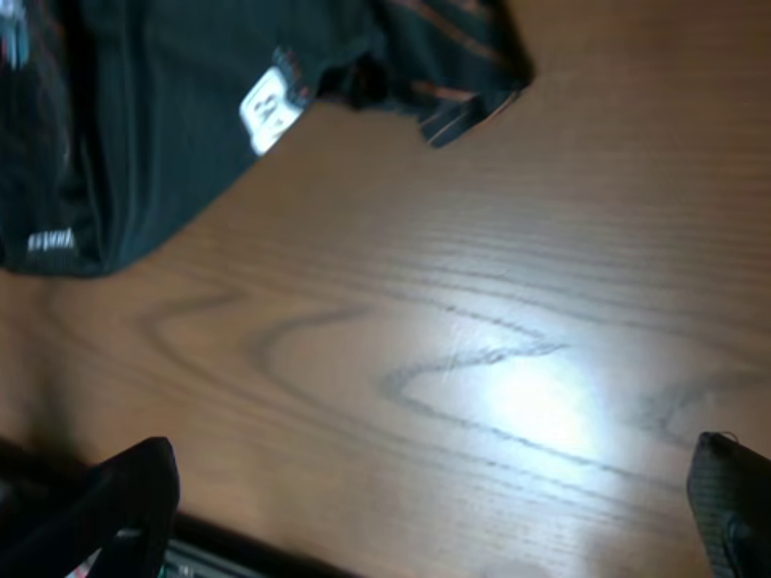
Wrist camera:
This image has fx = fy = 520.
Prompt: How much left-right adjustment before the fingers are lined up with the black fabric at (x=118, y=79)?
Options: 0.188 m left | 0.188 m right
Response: 0.188 m left

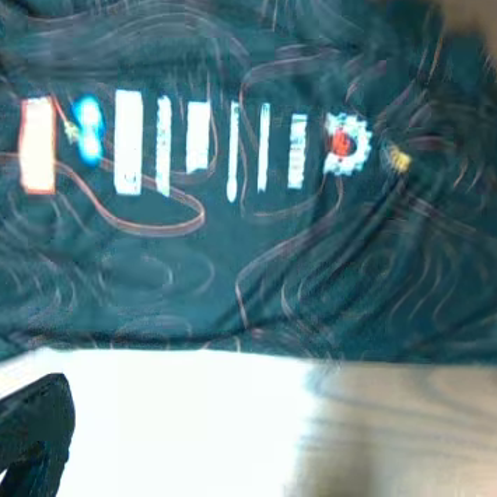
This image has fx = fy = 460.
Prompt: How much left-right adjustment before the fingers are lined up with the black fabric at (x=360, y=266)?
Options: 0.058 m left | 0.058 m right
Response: 0.058 m right

